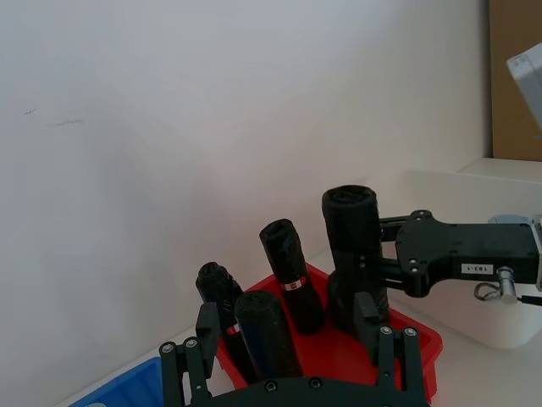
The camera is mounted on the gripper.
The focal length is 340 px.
depth to the point at column 181, row 139: 481mm
distance camera to the point at column 24, row 273: 412mm
less depth (the point at column 139, row 85 vs the point at column 461, row 102): the point at column 139, row 85
